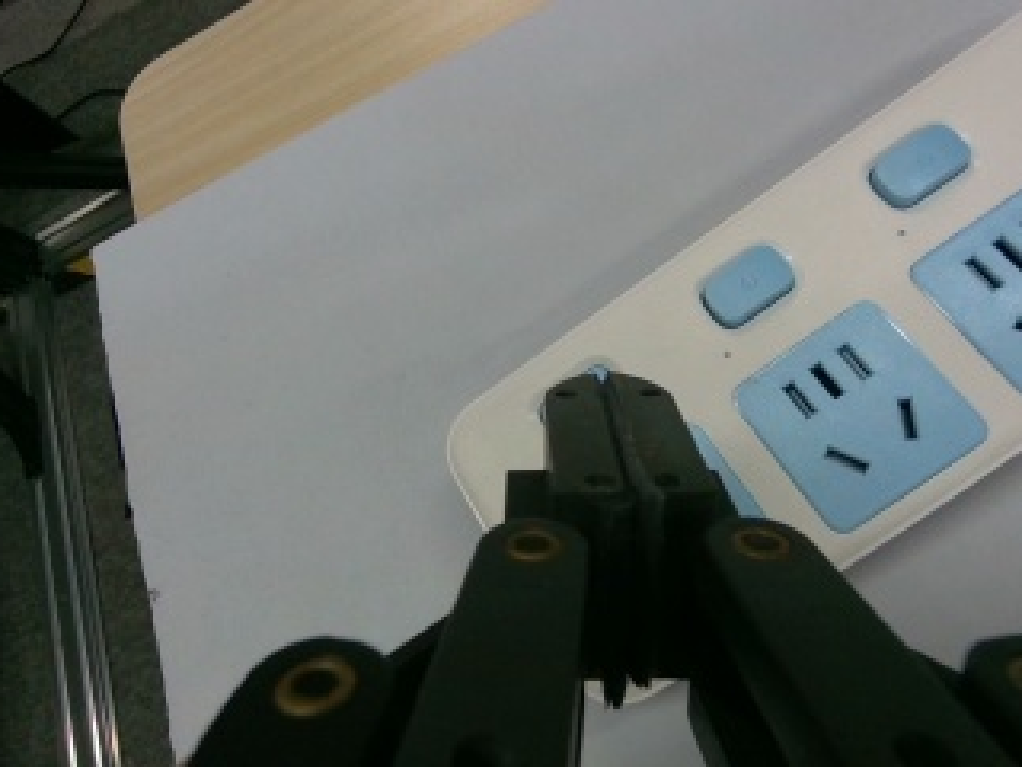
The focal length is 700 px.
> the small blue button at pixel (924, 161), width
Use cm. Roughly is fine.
1
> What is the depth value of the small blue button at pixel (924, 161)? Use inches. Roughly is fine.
5
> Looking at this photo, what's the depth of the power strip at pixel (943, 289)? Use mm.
133
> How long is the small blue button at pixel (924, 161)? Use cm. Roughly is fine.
2
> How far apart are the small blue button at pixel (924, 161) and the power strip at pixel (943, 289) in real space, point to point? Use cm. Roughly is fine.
3
